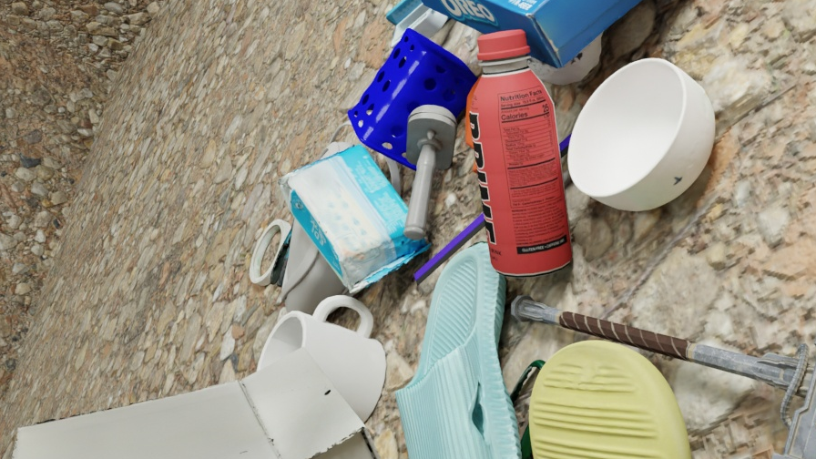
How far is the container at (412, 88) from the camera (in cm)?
87.1
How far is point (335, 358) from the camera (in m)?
0.748
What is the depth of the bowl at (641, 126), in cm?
57.6
